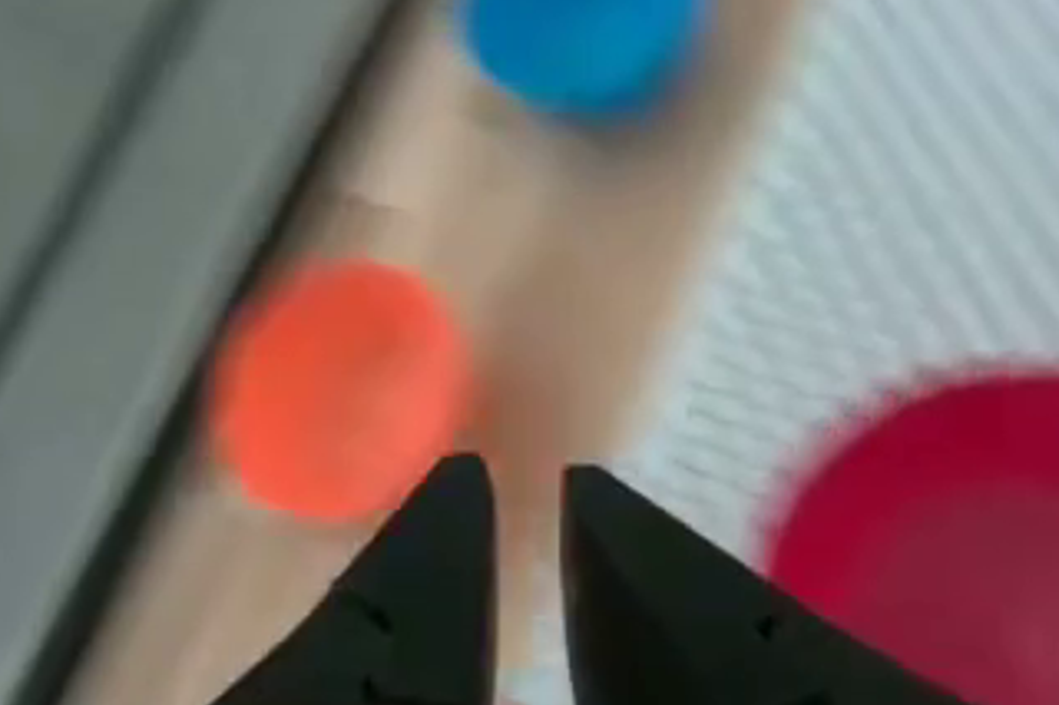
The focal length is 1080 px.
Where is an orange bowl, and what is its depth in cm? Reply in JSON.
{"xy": [342, 375], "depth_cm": 51.2}
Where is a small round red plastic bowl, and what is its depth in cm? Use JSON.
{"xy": [1047, 531], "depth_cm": 24.8}
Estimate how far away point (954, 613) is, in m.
0.253
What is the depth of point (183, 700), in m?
0.488
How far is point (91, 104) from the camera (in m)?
1.963
